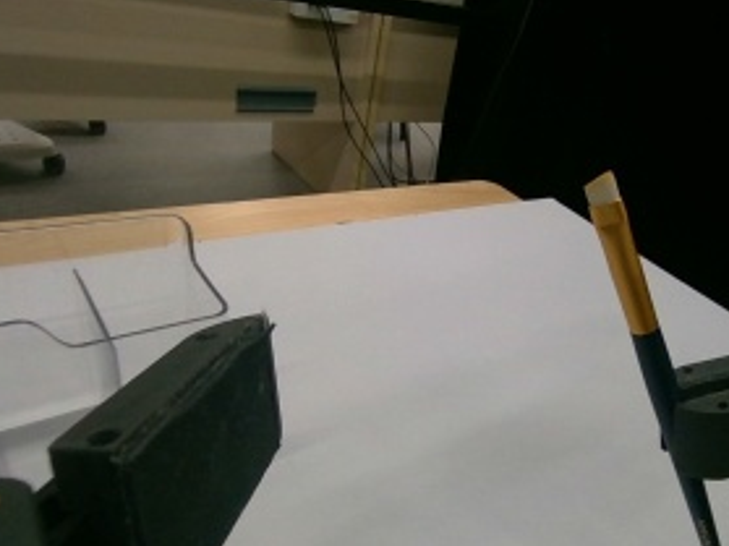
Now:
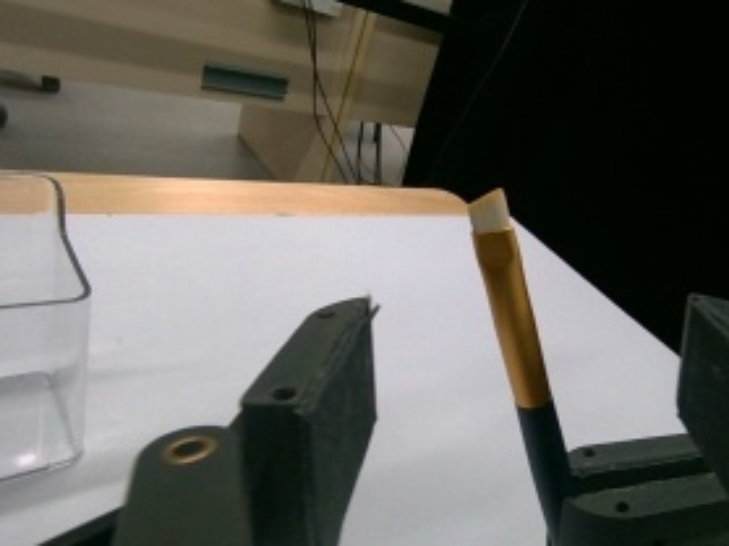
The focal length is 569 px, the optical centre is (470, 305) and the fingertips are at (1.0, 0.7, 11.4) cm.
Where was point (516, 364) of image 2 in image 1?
[629, 300]
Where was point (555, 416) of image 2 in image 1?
[662, 340]
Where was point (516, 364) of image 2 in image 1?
[629, 300]
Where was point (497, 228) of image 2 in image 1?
[610, 200]
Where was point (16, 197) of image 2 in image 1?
[150, 233]
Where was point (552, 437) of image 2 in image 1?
[662, 357]
